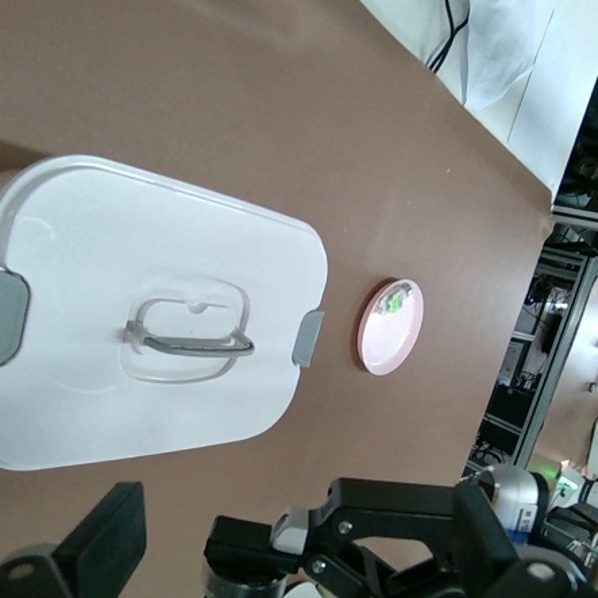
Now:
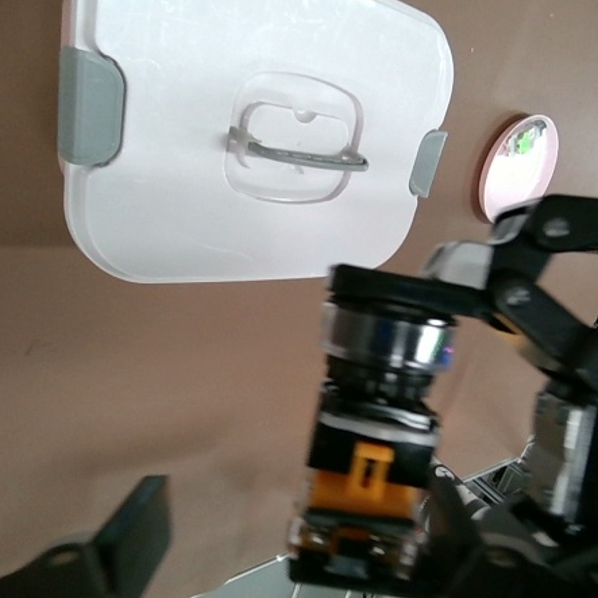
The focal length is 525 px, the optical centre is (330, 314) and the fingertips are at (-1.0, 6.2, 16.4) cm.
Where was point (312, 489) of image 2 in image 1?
out of view
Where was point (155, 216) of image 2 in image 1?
[48, 407]
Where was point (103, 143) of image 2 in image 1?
[1, 347]
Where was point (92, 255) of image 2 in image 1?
out of view
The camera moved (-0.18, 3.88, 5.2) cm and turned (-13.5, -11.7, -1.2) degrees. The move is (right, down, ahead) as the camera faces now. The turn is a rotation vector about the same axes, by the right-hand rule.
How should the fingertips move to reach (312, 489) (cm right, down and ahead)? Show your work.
Match in image 1: out of view, so can't triangulate
Depth by eye ≈ 16.7 cm
Right of the camera = (x - centre x) · depth / focal length = (312 - 330) · 16.7 / 525 = -0.6 cm
Down from the camera = (y - centre y) · depth / focal length = (489 - 314) · 16.7 / 525 = 5.6 cm
From the fingertips = (right, down, depth) - fingertips = (-0.6, 5.6, 16.7) - (-1.0, 6.2, 16.4) = (0.4, -0.6, 0.3) cm
Between the fingers? yes
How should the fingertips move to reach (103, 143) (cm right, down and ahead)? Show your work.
Match in image 1: (1, 347)
Lens distortion: small
Corrected for the turn = (1, 347) rotated by (13.5, 11.7, 1.2) degrees = (133, 219)
Disparity in y = 219 - 143 = 76 px
Pixels from centre = 219 - 314 = -95 px
Depth = (focal length · move down - pixels from centre · move ahead) / disparity = (525 · 3.88 - (-95) · 5.2) / 76 = (2037 - (-494)) / 76 = 2531 / 76 = 33.3 cm
Right of the camera ≈ -14.6 cm
Down from the camera ≈ -11.0 cm
From the fingertips = (right, down, depth) - fingertips = (-14.6, -11.0, 33.3) - (-1.0, 6.2, 16.4) = (-13.6, -17.2, 16.9) cm
Between the fingers? no
